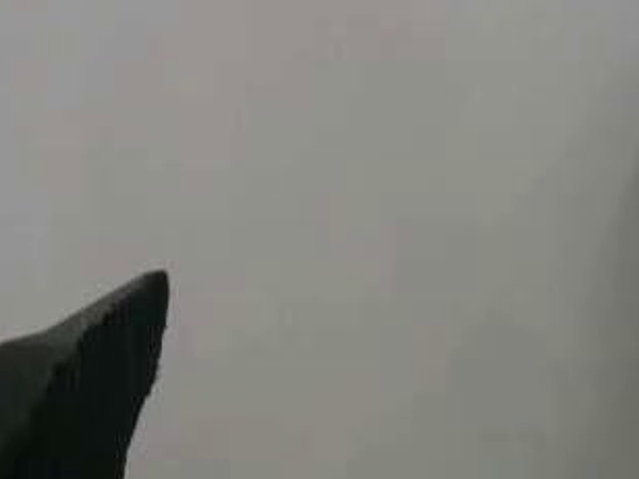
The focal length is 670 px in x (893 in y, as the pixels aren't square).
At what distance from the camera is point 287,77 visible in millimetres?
530

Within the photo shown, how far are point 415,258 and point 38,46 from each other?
0.327 metres

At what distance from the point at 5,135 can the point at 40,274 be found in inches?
3.53

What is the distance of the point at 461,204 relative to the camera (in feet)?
1.697

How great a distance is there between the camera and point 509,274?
1.697 ft

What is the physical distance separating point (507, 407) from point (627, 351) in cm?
10.0

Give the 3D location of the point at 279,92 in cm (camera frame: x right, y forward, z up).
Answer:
(-2.9, 53.3, 8.4)

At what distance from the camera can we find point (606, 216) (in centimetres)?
49.7

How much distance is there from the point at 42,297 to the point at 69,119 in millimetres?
119

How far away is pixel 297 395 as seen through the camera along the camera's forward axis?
0.564 meters

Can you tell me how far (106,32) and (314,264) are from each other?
21.3 cm

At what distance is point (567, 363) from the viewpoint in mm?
517

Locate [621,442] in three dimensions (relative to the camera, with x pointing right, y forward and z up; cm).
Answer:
(24.5, 51.8, -12.3)

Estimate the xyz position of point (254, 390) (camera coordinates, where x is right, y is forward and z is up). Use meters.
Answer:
(-0.053, 0.571, -0.097)

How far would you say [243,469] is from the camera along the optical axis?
584 mm

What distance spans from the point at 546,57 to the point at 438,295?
15.8cm

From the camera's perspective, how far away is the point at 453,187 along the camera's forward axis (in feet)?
1.696

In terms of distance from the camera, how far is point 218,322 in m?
0.569
